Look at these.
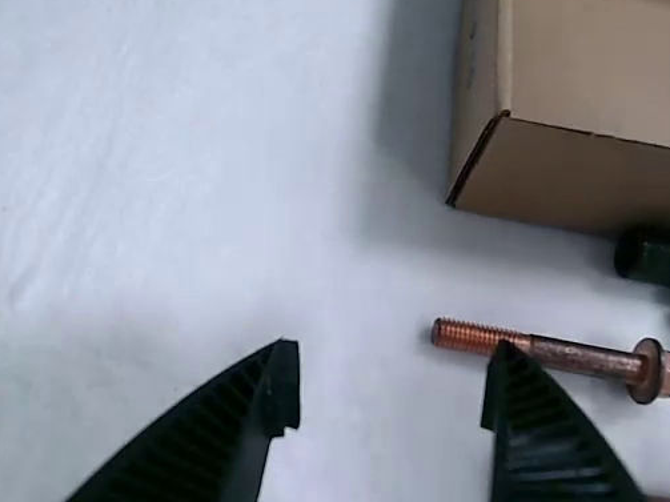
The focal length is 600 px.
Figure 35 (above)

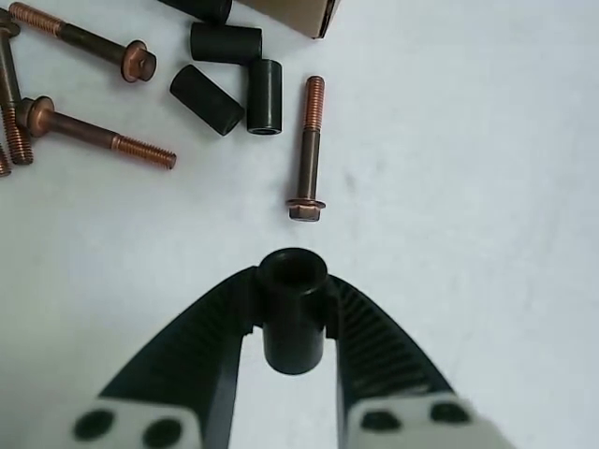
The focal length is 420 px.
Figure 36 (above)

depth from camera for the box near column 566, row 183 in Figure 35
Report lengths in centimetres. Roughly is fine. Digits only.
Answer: 20
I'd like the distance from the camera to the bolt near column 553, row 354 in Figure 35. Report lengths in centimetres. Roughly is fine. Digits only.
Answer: 19
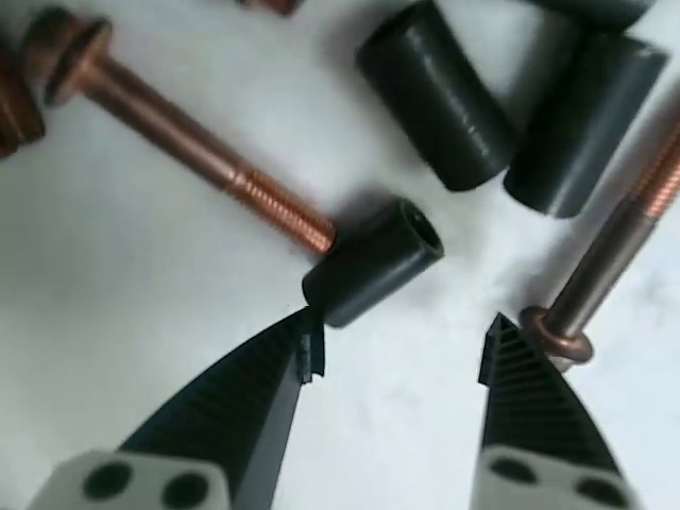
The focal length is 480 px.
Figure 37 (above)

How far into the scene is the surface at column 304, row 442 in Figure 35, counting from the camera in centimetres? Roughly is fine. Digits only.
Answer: 17
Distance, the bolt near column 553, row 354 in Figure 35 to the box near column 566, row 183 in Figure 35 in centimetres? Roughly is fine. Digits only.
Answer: 6
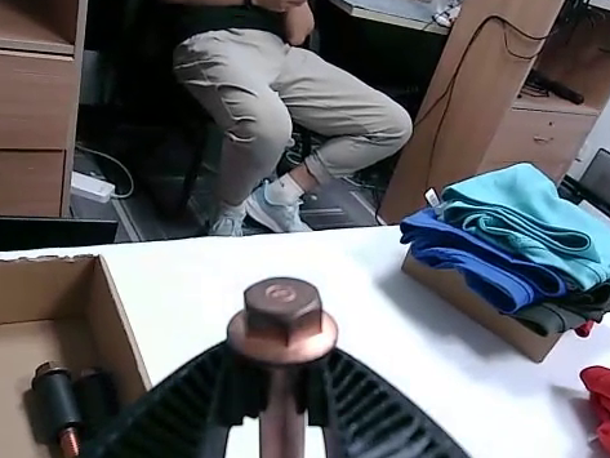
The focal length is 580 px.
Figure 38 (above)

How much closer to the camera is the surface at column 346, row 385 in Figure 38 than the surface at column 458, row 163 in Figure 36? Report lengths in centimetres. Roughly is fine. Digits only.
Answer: 12
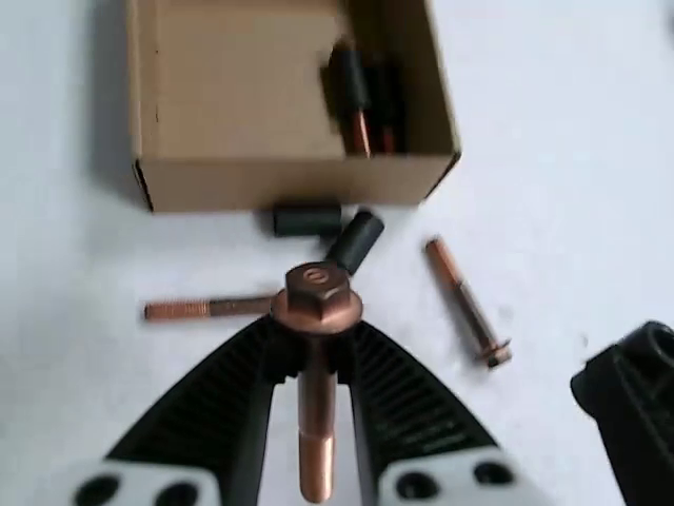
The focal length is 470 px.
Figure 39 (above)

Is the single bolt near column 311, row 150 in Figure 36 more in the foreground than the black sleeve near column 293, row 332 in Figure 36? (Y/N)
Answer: N
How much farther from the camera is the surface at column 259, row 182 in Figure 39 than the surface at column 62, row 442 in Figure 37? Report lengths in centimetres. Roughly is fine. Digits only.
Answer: 5
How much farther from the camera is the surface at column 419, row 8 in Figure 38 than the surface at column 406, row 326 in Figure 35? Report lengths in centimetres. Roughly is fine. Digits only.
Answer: 200
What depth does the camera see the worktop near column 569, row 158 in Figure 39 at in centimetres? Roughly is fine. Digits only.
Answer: 32
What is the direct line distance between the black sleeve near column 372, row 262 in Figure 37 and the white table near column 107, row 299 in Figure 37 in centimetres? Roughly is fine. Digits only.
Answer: 8
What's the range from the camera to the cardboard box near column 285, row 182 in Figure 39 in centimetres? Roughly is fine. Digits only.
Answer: 23
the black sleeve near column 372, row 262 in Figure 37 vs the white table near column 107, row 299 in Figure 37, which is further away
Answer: white table
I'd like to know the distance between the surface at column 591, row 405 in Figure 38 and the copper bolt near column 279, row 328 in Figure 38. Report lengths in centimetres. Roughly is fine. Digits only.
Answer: 45
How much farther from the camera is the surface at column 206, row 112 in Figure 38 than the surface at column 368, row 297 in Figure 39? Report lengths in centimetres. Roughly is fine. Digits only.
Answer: 130
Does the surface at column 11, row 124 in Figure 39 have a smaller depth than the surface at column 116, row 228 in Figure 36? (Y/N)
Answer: N
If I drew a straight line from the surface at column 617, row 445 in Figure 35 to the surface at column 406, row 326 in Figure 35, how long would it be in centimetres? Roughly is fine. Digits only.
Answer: 7
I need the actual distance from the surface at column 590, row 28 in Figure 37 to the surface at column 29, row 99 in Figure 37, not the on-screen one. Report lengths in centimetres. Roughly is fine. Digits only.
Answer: 11
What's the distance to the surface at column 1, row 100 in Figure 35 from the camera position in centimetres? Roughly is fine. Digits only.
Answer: 22
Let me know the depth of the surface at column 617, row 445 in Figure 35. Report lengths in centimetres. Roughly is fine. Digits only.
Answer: 19
